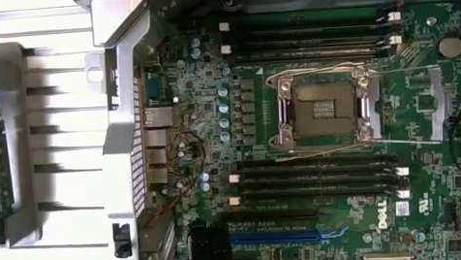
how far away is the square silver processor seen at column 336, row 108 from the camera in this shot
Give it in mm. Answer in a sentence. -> The square silver processor seen at column 336, row 108 is at a depth of 347 millimeters.
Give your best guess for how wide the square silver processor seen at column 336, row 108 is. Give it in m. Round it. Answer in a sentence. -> The real-world width of the square silver processor seen at column 336, row 108 is close to 0.08 meters.
